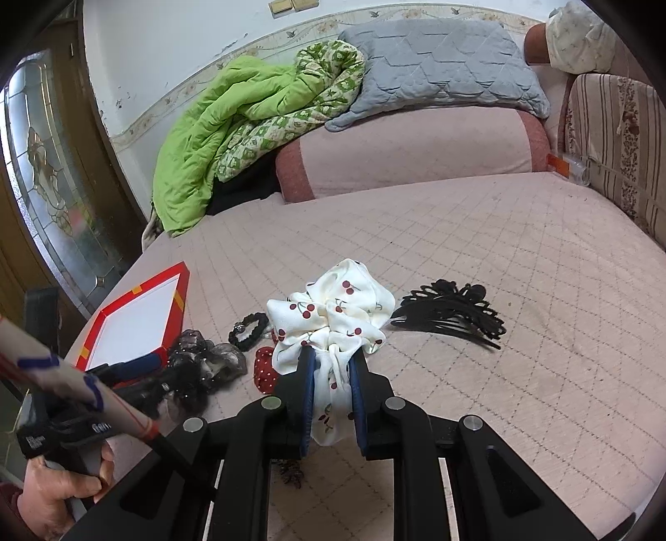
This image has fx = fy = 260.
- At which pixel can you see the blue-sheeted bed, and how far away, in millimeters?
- I can't spot any blue-sheeted bed.
- How far away from the viewer does point column 501, row 138 sit? Use a full sentence.
- The camera sees point column 501, row 138 at a depth of 466 millimeters.
- ok so point column 287, row 449 and the bed at column 520, row 258, which one is further away from the camera in this shot
Use a full sentence.
- From the camera's viewpoint, the farther of point column 287, row 449 and the bed at column 520, row 258 is the bed at column 520, row 258.
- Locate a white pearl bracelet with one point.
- This image doesn't seem to have a white pearl bracelet in it.
